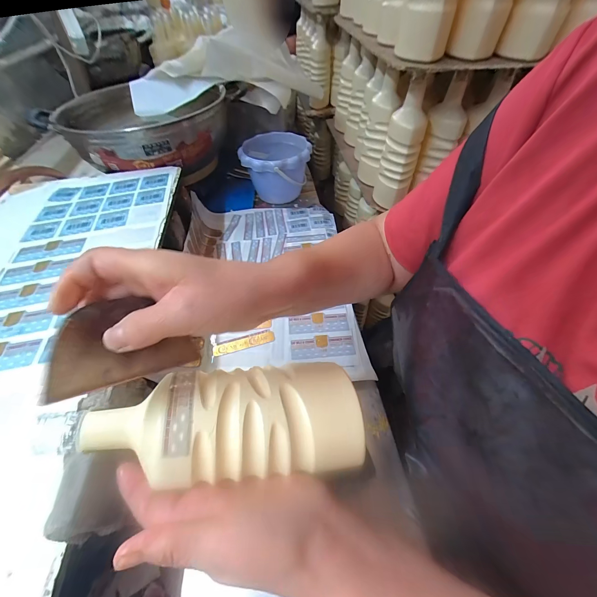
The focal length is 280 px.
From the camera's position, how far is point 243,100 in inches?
26.39

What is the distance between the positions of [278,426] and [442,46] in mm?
588

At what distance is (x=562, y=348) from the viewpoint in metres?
0.170

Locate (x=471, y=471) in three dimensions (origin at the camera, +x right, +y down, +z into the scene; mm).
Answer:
(133, 133, 211)

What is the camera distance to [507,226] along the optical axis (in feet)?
0.643

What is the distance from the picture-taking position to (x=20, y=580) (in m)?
0.187

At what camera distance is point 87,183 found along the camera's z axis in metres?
0.511

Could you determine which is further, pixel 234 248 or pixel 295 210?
pixel 295 210

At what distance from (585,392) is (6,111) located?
4.686 ft

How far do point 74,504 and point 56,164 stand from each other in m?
1.197

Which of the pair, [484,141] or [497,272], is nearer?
[497,272]

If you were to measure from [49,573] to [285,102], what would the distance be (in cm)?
88.3

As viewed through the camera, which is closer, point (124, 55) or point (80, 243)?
point (80, 243)

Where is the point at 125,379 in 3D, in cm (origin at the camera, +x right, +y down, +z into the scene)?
(-11.5, 5.4, 18.4)

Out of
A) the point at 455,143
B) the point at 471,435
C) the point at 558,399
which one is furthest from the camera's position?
the point at 455,143

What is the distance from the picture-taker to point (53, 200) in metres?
0.476

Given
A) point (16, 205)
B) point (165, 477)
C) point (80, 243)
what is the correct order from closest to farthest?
point (165, 477), point (80, 243), point (16, 205)

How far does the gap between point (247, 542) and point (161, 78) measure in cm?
86.1

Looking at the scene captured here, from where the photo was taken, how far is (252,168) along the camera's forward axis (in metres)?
0.591

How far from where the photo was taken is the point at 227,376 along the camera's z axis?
0.249 m

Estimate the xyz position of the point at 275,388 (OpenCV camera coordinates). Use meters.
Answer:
(-0.020, 0.080, 0.243)

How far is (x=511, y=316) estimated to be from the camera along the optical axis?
0.191 metres

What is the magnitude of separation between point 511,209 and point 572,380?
116 mm
